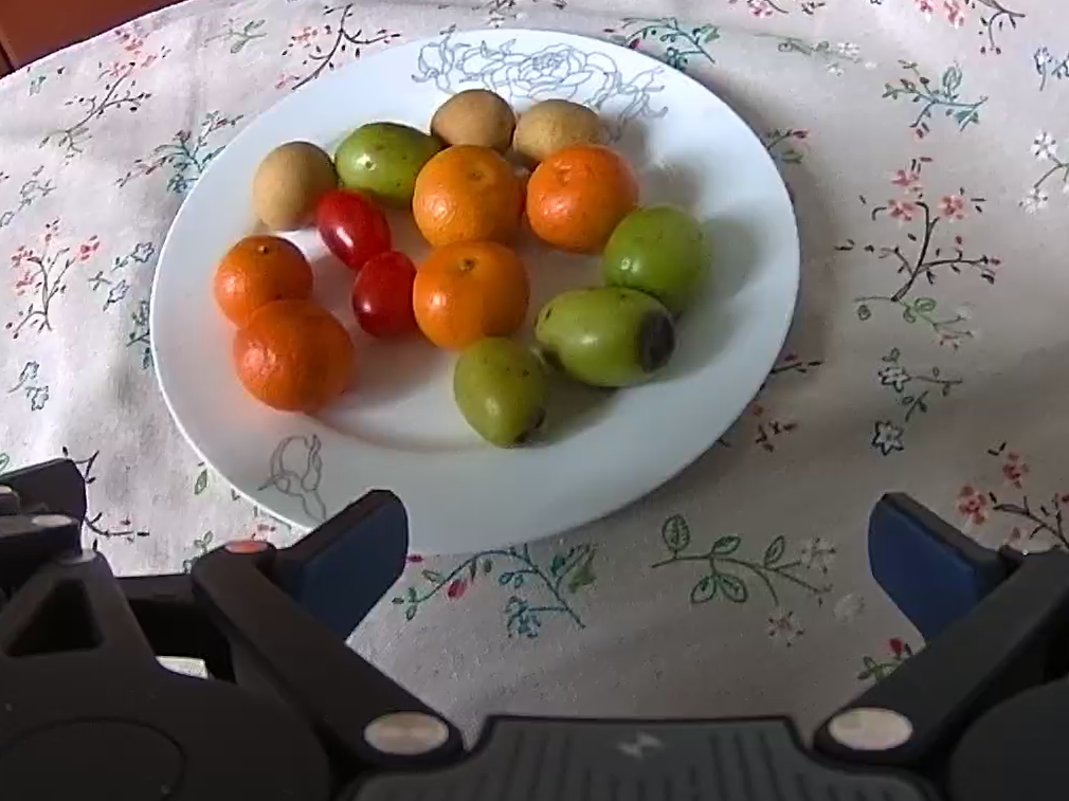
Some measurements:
Operator: Scanned at equal distance, which of the white plate at column 397, row 434 or the kiwi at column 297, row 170 would fill more pixels of a time-of-flight sensor's image?
Robot: the white plate
Operator: Which way, left or right in the camera view, would the green fruit at column 609, row 338 need to slide to close the horizontal gap with the kiwi?
Robot: left
Operator: If you read the photo like a line of Hebrew text, does the kiwi come before or after the middle?
Robot: after
Operator: Pulling a blind down over this picture from the top, which disappears first: the kiwi or the green fruit at column 609, row 338?
Robot: the kiwi
Operator: Suppose the gripper picks items starting from the bottom of the frame and working up. Which of the kiwi or the green fruit at column 609, row 338 does it pick first?
Robot: the green fruit
